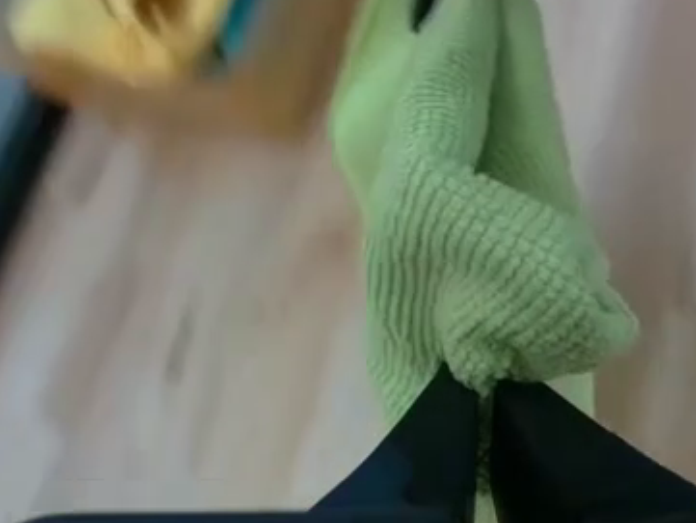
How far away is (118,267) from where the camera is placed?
34.1 centimetres

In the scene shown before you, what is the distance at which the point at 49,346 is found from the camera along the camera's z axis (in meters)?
0.34

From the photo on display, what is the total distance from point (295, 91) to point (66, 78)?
124mm

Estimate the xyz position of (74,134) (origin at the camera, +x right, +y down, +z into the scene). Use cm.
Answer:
(-16.0, -7.5, 39.0)

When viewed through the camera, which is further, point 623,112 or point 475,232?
point 623,112

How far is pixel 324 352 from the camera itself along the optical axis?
0.895ft

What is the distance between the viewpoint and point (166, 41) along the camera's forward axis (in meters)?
0.27

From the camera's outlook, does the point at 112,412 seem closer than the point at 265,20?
No

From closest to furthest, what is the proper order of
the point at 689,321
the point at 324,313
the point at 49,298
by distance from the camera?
the point at 689,321, the point at 324,313, the point at 49,298

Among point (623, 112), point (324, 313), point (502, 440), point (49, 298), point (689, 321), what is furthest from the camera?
point (49, 298)

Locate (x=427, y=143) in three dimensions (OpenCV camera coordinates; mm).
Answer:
(13, -19, 104)

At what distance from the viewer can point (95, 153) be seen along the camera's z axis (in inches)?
14.83

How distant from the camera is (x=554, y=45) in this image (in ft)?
0.89

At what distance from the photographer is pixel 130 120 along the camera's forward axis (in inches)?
14.74

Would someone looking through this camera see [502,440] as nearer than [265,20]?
Yes

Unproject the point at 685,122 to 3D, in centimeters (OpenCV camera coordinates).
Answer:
(13.4, -5.5, 23.6)

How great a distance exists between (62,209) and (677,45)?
0.33m

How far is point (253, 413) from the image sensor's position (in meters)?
0.28

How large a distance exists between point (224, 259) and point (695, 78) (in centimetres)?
22.5

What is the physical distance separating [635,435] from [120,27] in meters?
0.26

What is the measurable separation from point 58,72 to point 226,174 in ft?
0.32

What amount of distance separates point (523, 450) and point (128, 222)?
12.20 inches

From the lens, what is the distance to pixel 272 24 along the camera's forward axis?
0.906ft
